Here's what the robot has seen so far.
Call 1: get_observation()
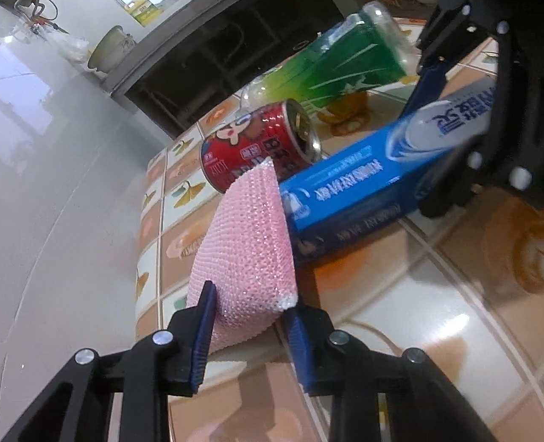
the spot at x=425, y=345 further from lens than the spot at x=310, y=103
No.
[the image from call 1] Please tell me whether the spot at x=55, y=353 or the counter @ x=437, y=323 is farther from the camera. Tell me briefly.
Probably the spot at x=55, y=353.
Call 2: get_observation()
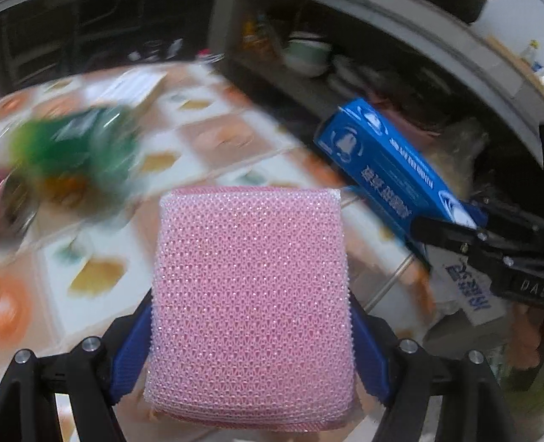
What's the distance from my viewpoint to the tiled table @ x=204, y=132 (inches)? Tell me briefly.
About 12.2 inches from the camera.
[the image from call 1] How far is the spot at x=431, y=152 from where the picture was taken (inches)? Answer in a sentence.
It's 4.8 inches away.
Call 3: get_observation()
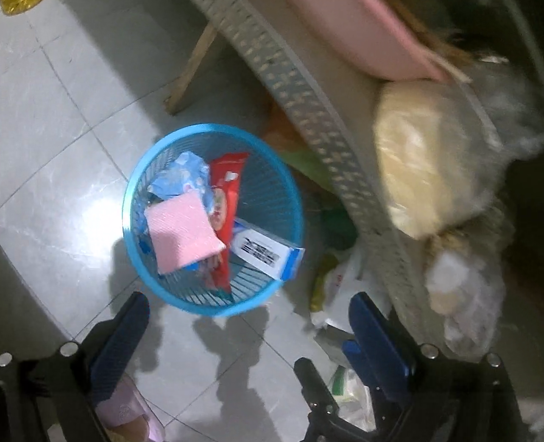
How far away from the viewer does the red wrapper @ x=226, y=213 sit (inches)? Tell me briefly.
13.1 inches or so.
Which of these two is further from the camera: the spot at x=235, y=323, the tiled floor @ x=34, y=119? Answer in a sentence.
It would be the spot at x=235, y=323.
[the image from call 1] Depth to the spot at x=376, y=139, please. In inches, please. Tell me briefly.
About 5.6 inches from the camera.
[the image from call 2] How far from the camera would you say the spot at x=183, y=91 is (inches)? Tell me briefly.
Somewhere near 14.2 inches.
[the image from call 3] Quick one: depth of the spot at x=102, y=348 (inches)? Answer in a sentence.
I'd estimate 2.5 inches.
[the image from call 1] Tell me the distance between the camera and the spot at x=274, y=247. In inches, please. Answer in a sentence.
It's roughly 4.2 inches from the lens.
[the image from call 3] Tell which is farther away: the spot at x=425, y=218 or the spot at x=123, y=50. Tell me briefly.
Looks like the spot at x=123, y=50.
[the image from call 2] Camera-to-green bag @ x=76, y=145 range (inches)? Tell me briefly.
Estimated at 5.7 inches.
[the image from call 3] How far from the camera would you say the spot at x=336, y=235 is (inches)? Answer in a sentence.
The spot at x=336, y=235 sits about 27.0 inches away.
